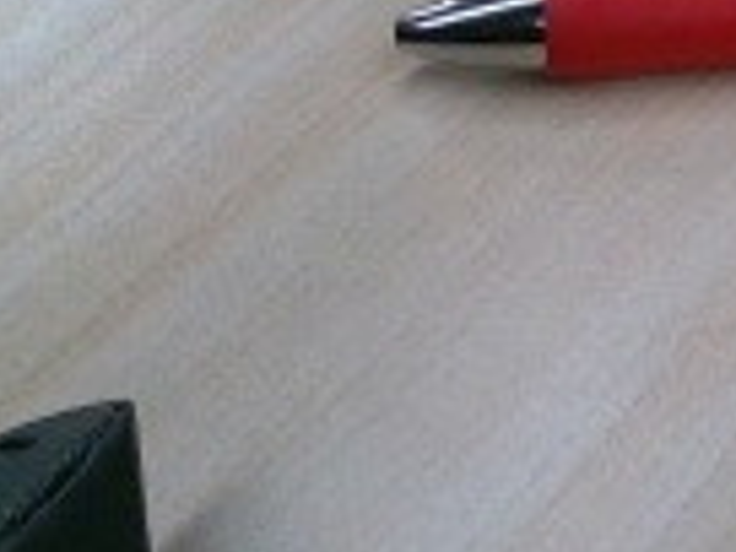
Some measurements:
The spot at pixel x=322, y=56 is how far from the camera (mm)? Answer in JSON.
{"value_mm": 138}

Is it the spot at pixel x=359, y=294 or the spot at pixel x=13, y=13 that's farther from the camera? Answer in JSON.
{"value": "spot at pixel x=13, y=13"}

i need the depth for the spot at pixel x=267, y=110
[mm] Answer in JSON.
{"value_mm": 133}

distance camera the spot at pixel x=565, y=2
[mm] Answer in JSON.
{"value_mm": 128}

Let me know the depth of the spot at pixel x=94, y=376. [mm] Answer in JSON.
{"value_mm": 115}

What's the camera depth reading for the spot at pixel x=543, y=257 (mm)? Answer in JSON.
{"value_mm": 119}

